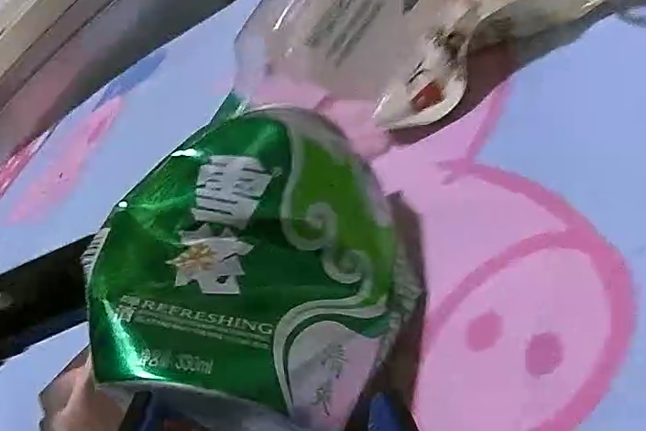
Operator: How wide is the green can, so I know how far to open the claw? (Unit: inches)
Robot: The real width of the green can is roughly 3.1 inches.
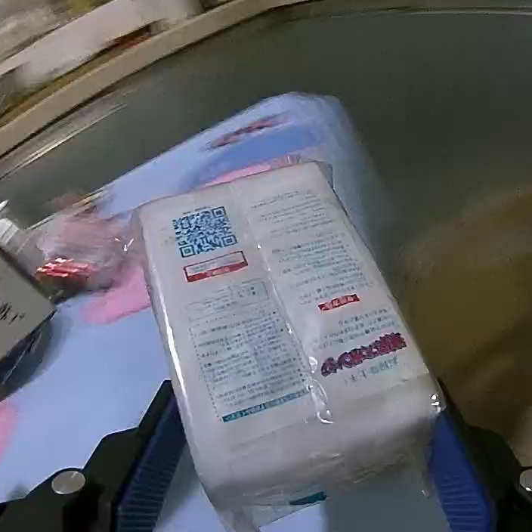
Operator: How wide is the white plastic-wrapped pack, so I know how far to open the claw? (Unit: inches)
Robot: The real width of the white plastic-wrapped pack is roughly 2.2 inches.
